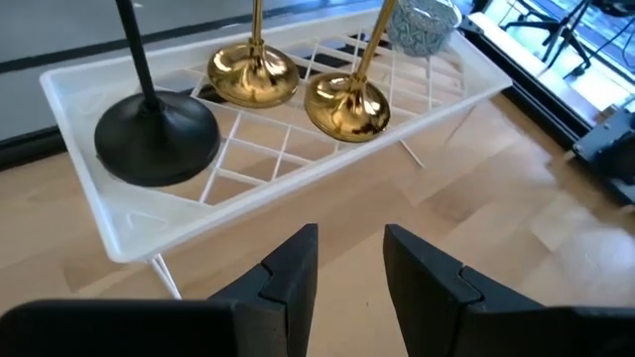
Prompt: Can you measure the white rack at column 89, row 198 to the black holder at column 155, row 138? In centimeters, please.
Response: ~4 centimeters

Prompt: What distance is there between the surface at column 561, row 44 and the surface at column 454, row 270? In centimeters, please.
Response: ~314 centimeters

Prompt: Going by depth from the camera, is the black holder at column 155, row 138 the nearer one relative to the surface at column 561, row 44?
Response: yep

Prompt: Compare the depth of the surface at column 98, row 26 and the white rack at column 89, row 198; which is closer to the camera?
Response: the white rack at column 89, row 198

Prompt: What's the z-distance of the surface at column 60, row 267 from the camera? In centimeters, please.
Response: ~28 centimeters

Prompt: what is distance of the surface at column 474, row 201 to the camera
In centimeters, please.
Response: ~42 centimeters

